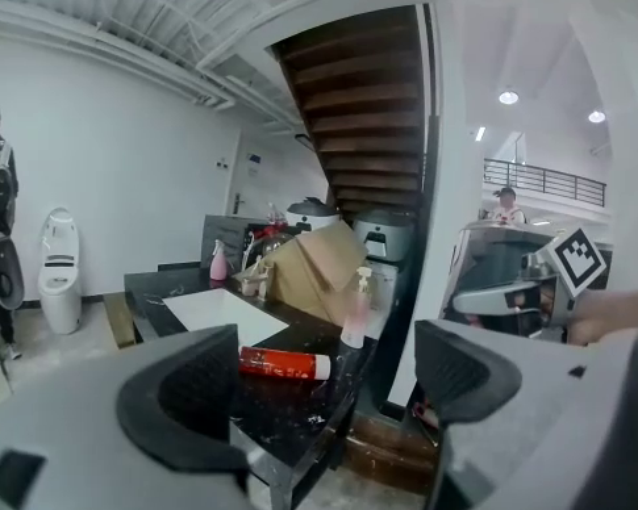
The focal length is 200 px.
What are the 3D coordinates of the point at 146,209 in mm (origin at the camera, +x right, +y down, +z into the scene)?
(-2005, -466, 1865)

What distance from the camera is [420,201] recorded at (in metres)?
2.37

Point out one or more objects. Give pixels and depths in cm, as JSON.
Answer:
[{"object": "white cap", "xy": [322, 367], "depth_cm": 44.4}]

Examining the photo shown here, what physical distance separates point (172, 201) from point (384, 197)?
2823 millimetres

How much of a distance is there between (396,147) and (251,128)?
2412 mm

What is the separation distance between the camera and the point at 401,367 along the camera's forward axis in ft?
2.75

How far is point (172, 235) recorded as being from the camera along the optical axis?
2.25m

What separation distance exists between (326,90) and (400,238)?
1651 mm

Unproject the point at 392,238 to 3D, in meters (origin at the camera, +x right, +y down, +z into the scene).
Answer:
(0.616, -0.131, 1.588)

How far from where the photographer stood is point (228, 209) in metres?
2.94

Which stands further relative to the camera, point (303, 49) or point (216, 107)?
point (216, 107)

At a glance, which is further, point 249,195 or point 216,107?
point 249,195

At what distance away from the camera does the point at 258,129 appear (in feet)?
9.67

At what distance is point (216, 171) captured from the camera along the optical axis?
256.1cm

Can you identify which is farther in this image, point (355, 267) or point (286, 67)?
point (286, 67)

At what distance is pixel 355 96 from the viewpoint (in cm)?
149.2

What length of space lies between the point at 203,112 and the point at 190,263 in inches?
81.71

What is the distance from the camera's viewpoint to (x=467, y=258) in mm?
818
